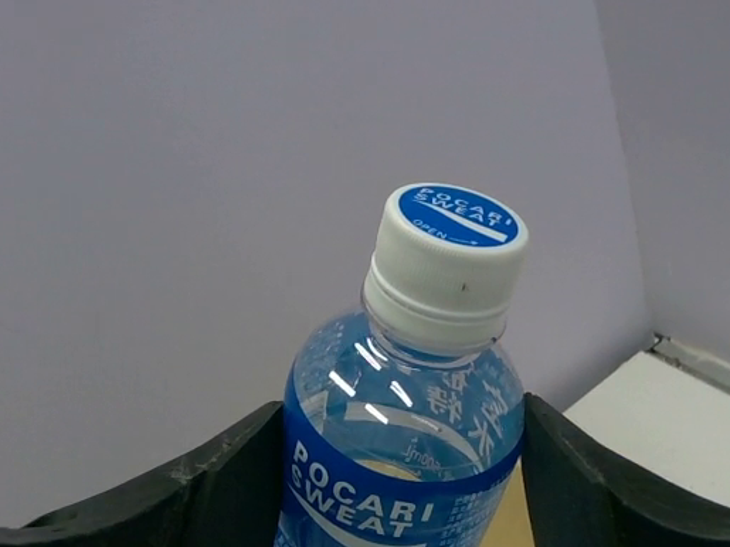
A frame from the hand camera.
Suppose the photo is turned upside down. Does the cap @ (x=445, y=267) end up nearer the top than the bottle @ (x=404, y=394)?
no

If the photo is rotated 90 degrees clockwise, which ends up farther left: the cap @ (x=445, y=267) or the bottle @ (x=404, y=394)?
the bottle

